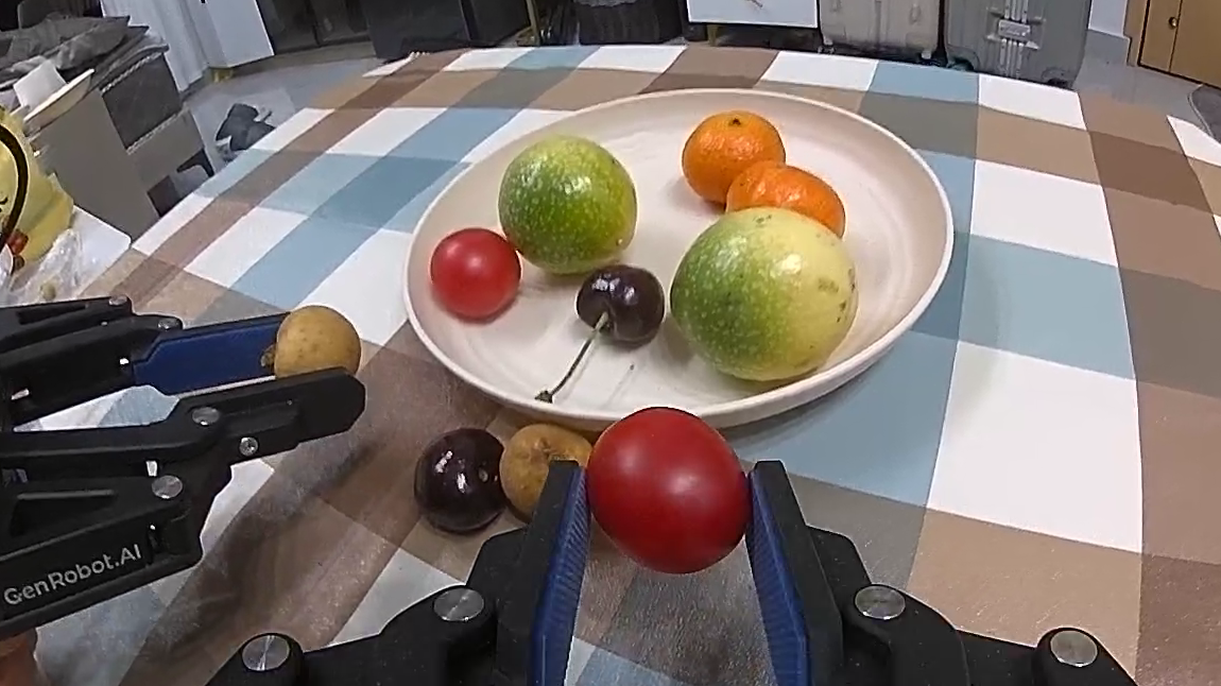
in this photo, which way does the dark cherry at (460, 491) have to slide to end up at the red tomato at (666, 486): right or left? right
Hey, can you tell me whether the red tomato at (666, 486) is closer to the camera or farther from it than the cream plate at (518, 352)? closer
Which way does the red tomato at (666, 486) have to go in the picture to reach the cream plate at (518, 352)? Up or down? up
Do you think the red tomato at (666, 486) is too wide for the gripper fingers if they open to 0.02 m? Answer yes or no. yes
